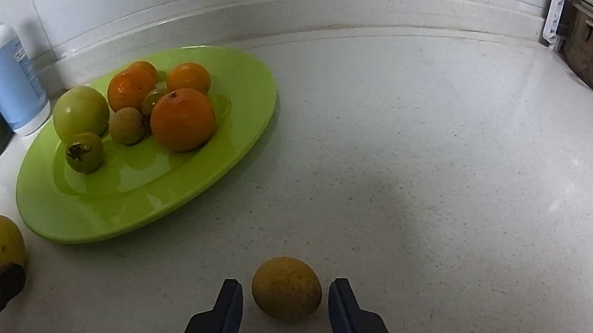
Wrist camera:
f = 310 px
Q1. To pick up the small tan fruit at <287, 289>, how wide is it across in cm?
A1. 2.6 cm.

Q2. Estimate the camera's range to the small tan fruit at <287, 289>. Use cm.
A2. 11.3 cm.

Q3. depth of the small orange fruit at <182, 117>
Use cm.
A3. 16.8 cm.

Q4. Depth of the pale green round fruit at <82, 110> from the viewer in cm?
A4. 19.0 cm.

